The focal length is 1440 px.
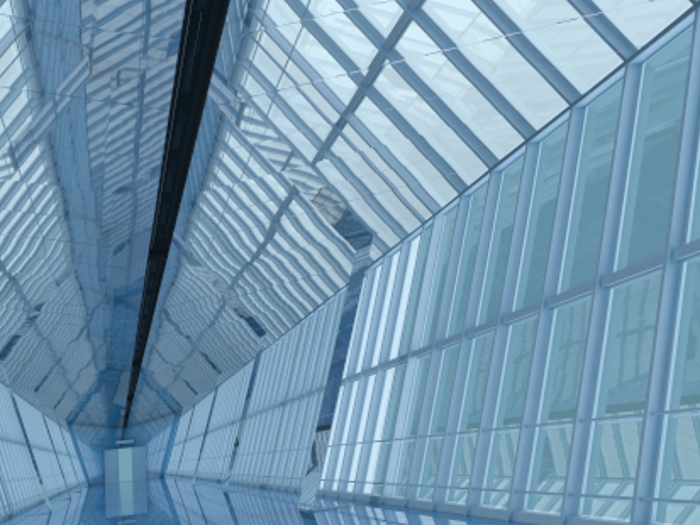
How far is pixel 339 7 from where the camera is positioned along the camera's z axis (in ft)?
31.0

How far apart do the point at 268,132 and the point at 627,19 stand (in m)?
3.40

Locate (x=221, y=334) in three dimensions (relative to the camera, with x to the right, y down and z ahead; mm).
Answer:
(-3261, 1702, 38669)

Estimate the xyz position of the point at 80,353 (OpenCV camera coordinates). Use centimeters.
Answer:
(-672, 209, 3826)

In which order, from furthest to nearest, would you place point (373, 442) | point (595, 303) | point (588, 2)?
point (373, 442) → point (595, 303) → point (588, 2)

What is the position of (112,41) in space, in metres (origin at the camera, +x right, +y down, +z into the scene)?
(-1.57, -1.47, 9.57)

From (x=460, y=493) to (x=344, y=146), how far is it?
62.0 ft

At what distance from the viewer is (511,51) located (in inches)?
494

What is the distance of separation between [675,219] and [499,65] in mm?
2105

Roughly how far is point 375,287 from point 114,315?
227 inches

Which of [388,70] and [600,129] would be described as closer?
[388,70]

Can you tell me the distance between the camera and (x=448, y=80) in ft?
42.8

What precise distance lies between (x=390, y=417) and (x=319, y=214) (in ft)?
67.8

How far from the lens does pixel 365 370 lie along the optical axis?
2464 centimetres

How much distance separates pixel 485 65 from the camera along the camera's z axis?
12831mm

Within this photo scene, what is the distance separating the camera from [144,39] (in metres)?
9.45

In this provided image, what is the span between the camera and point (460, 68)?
12.7 m

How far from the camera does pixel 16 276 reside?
916 inches

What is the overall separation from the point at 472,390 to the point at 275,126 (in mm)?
21345

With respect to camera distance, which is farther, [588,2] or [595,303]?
[595,303]

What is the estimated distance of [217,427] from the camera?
6216 cm

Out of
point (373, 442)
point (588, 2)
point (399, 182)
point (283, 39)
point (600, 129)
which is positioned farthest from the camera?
point (600, 129)
